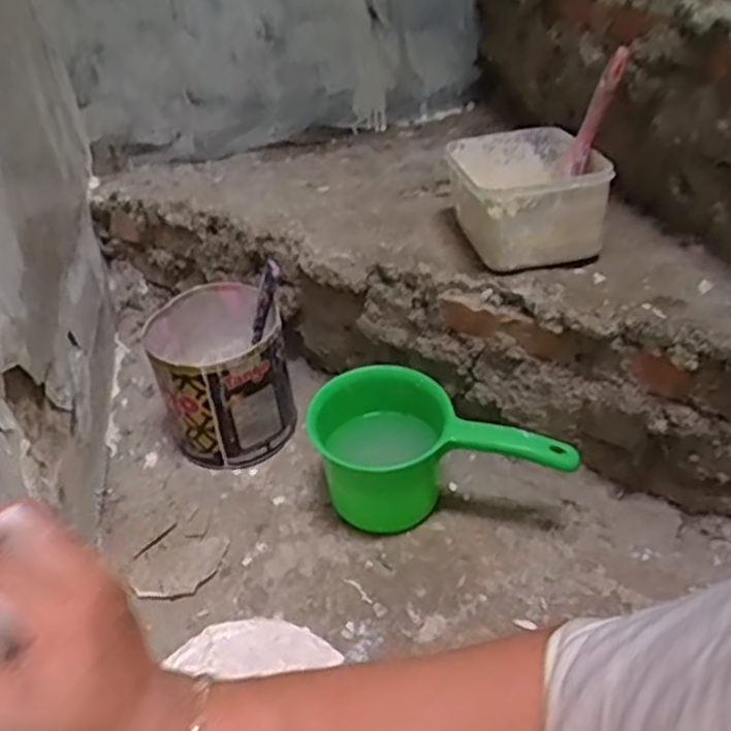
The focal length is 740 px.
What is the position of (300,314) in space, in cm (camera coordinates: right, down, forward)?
(-7.6, -6.0, 86.8)

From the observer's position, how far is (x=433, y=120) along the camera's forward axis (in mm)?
1120

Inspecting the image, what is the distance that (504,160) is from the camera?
818 mm

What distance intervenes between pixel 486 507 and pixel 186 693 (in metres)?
0.47

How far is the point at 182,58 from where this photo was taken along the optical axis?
3.196ft

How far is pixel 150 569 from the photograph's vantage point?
2.331 ft

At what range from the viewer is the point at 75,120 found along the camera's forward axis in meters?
0.97

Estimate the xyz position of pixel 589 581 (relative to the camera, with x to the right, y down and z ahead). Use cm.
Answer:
(20.1, 19.4, 66.5)

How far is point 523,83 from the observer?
0.95 m

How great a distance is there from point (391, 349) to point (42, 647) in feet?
1.87

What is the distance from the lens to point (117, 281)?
1.02 m

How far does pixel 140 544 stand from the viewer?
730mm

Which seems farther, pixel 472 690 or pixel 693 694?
pixel 472 690

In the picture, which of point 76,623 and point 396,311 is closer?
point 76,623

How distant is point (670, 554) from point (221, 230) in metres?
0.61

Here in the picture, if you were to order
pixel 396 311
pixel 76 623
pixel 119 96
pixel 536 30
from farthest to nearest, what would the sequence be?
pixel 119 96 > pixel 536 30 > pixel 396 311 > pixel 76 623

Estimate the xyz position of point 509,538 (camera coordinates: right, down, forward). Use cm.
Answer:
(14.0, 16.8, 71.7)

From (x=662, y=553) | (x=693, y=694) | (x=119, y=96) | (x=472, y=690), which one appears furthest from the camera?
(x=119, y=96)

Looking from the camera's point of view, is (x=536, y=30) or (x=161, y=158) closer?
(x=536, y=30)

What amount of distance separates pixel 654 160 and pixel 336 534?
0.49 metres

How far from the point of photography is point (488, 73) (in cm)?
104.2

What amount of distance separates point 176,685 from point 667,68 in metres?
0.68

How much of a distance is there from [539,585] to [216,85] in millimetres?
760
